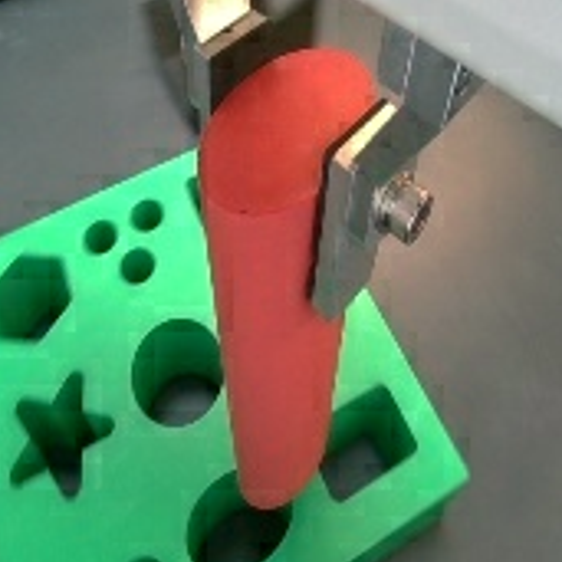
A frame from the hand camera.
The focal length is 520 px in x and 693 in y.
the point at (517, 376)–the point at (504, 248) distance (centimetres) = 8.4
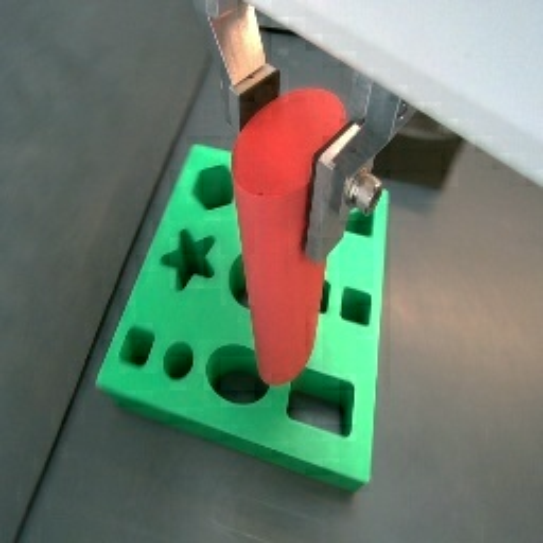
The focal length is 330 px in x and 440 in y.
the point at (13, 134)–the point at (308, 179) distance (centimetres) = 33.2
